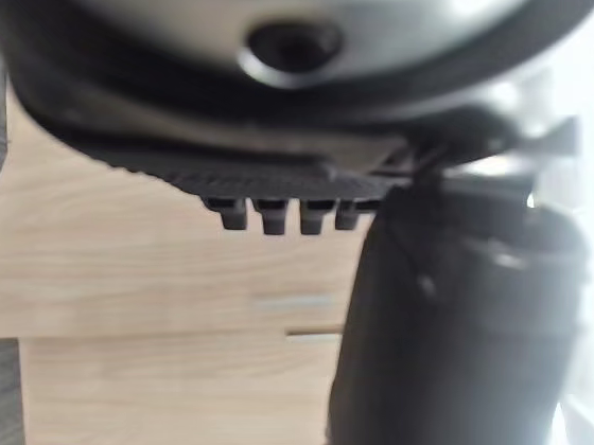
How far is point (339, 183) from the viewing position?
0.062 meters

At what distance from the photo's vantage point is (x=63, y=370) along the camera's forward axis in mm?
647

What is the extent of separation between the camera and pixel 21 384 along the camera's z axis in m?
0.674

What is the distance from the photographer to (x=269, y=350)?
0.519 m

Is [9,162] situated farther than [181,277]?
Yes

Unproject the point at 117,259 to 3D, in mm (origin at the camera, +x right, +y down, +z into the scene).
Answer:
(-341, 71, 598)

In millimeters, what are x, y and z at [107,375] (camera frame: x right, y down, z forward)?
(-380, 309, 613)

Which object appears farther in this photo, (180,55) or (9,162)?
(9,162)

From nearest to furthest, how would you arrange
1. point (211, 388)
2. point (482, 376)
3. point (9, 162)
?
point (482, 376), point (211, 388), point (9, 162)

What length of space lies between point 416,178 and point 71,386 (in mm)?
844

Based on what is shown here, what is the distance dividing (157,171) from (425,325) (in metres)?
0.060

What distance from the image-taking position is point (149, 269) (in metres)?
0.583

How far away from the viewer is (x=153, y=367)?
58.3cm

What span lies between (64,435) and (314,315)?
627 mm

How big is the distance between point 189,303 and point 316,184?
1.805 feet

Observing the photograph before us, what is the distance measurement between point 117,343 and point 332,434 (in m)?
0.687

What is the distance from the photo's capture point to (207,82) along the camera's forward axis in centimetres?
4.7

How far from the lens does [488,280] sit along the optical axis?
4.2 centimetres

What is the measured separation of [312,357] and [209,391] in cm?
20.9

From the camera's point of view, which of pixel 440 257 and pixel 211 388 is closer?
pixel 440 257

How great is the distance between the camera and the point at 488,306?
0.042m

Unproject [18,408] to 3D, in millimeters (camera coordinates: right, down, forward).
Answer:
(-614, 409, 659)

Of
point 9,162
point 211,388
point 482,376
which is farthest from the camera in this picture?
point 9,162
